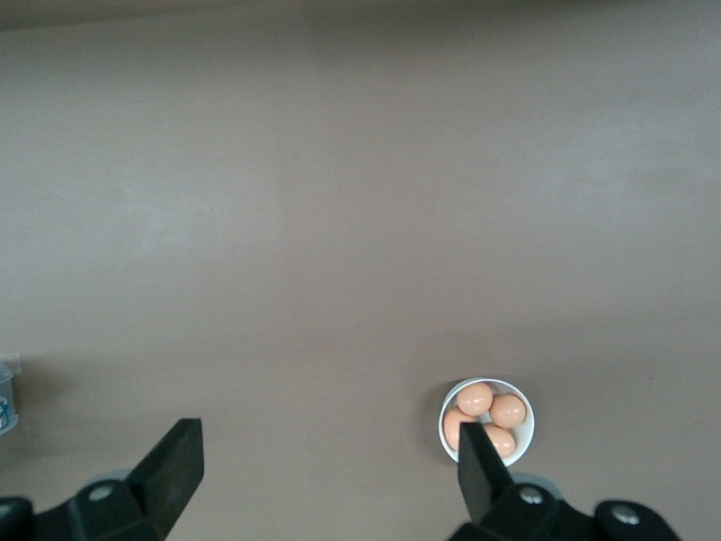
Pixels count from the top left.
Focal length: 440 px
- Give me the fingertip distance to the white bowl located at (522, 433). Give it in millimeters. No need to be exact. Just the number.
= 445
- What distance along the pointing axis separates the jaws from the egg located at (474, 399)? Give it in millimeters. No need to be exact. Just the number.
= 347
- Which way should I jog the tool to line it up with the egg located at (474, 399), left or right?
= right
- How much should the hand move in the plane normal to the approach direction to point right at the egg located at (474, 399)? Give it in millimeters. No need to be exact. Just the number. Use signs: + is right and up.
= (149, -135)
